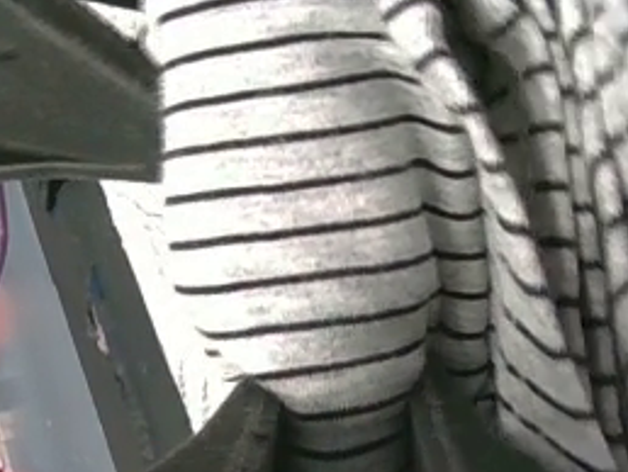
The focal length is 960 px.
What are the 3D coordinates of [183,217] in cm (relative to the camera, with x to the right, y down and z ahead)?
(-1.6, -0.2, 11.7)

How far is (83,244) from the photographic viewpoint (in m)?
0.394

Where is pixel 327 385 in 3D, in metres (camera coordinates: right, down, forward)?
(0.002, 0.018, 0.115)

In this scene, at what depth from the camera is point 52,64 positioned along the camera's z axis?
0.472ft

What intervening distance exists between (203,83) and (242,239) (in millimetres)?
19

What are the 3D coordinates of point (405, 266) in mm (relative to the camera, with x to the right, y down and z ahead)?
(11, 4, 112)

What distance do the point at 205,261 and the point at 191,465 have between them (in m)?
0.025

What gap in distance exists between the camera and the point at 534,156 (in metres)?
0.106

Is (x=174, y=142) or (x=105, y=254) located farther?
(x=105, y=254)

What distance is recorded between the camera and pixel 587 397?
0.332ft

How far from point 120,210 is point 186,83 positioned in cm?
22.2

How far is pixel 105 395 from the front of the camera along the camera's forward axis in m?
0.405

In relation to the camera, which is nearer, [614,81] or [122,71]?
[614,81]

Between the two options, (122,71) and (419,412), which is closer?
(419,412)

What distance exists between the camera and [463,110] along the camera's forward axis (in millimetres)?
104

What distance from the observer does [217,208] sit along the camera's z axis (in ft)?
0.375

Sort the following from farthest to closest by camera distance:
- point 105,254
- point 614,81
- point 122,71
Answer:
point 105,254 > point 122,71 > point 614,81

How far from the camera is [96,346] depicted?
16.06 inches

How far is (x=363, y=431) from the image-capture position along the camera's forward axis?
0.387ft

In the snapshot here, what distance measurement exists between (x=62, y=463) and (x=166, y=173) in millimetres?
461

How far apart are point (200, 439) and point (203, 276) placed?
0.063ft

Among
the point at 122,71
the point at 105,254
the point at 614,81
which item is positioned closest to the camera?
the point at 614,81
